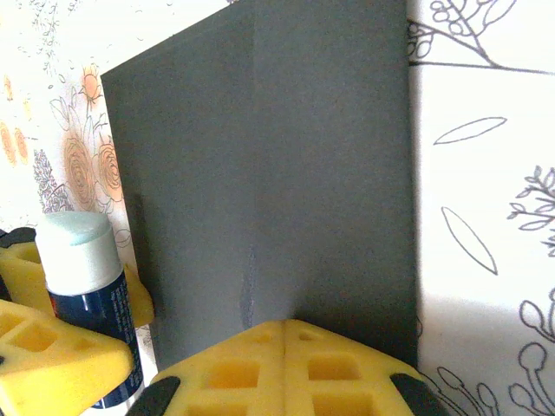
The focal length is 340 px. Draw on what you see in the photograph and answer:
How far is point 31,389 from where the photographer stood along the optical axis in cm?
10.1

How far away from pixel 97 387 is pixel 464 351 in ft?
0.383

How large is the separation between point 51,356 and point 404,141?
120 millimetres

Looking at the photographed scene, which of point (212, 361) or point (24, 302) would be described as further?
point (24, 302)

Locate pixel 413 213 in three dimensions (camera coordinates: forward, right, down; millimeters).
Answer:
(63, 25, 1)

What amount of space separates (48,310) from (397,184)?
0.501 feet

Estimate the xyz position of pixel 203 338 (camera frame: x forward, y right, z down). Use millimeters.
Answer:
(127, -29, 49)

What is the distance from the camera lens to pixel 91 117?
0.495ft

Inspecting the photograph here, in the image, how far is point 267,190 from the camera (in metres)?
0.086

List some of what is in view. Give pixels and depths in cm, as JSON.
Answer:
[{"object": "glue stick", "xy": [82, 286], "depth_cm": 11.2}, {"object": "envelope", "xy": [277, 173], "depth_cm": 8.2}]

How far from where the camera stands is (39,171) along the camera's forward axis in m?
0.224

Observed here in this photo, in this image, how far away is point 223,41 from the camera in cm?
8.5

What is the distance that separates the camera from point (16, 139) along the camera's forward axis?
24.7 cm

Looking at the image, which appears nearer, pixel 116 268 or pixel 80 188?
pixel 116 268

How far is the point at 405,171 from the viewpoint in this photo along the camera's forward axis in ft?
0.202

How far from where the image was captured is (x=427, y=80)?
57mm

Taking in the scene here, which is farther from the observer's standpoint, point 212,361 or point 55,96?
point 55,96

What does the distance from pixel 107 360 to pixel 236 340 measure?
6.6cm
